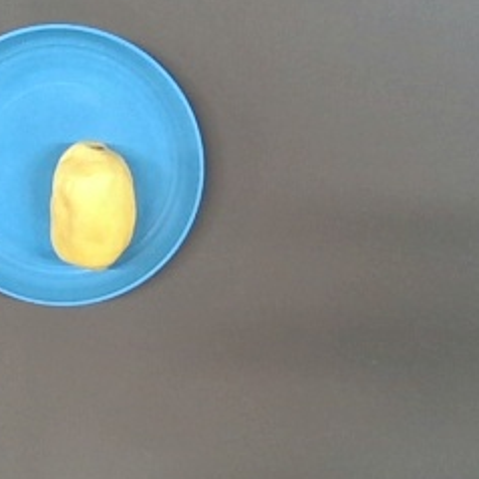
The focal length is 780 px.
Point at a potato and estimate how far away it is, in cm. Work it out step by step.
Position in the image: (93, 190)
Edge pixels: (93, 141), (93, 268)
Apparent size = 268 - 141 = 127 px
Actual size ~ 8.7 cm
Distance = focal length * actual size / apparent size = 780 * 8.7 / 127 = 53.4 cm
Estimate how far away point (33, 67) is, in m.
0.54
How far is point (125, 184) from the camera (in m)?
0.52
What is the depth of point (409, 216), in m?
0.58
